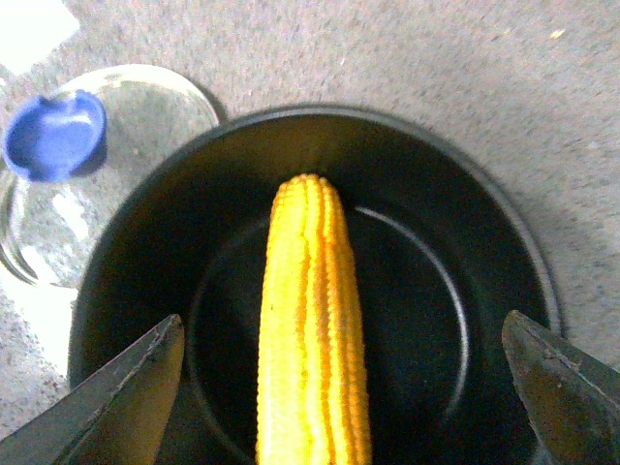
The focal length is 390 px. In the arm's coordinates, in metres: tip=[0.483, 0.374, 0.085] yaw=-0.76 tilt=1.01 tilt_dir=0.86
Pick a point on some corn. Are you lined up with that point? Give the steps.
Corn: pixel (310, 321)
Where the gripper would land if lowered straight down: (341, 364)
Gap right in the picture ≈ -0.013 m
Gap up in the picture ≈ 0.017 m
Picture right, in the arm's axes = (cos(yaw), sin(yaw)) = (cos(-0.76), sin(-0.76)) = (0.725, -0.689)
Picture up, in the arm's axes = (-sin(yaw), cos(yaw)) = (0.689, 0.725)
Move = gap right × picture right + gap up × picture up = -0.013 × (0.725, -0.689) + 0.017 × (0.689, 0.725) = (0.002, 0.021) m
New position = tip + move = (0.483, 0.374) + (0.002, 0.021) = (0.485, 0.395) m
Length of the move = √(0.002² + 0.021²) = 0.021 m
Lined up (within 0.02 m)? 0.021 ≥ 0.02, so no
